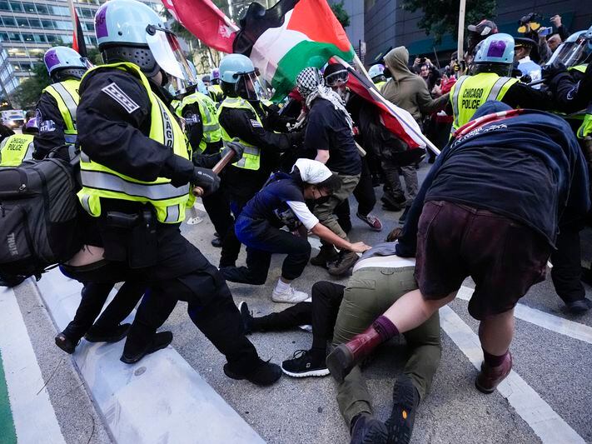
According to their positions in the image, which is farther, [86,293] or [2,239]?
[86,293]

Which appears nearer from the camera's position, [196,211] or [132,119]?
[132,119]

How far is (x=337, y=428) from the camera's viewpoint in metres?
1.70

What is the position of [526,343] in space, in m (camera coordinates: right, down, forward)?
(1.55, 0.82, 2.14)

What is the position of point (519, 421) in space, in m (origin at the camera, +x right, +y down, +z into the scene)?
(1.16, 1.03, 1.64)

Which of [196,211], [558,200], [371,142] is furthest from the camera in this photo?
[196,211]

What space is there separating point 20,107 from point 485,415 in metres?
68.4

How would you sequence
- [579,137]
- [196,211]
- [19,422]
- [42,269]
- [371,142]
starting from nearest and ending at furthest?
[42,269]
[19,422]
[579,137]
[371,142]
[196,211]

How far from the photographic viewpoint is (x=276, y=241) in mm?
2729

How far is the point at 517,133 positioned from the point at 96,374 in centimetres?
275

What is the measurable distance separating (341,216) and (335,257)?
889mm

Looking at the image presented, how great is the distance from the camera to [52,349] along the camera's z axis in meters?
2.59

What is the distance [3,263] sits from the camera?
1.51 meters

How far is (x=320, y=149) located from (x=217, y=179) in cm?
173

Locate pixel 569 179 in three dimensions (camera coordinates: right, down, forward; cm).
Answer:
(121, -19, 140)

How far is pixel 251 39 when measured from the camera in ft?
11.6

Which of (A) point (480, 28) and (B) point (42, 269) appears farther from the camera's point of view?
(A) point (480, 28)

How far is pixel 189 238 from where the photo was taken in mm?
4574

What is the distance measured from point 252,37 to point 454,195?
3.11 metres

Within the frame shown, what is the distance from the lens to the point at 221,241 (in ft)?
13.8

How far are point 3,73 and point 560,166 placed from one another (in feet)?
320

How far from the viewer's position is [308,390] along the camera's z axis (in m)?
1.96

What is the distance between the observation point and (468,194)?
1.31m
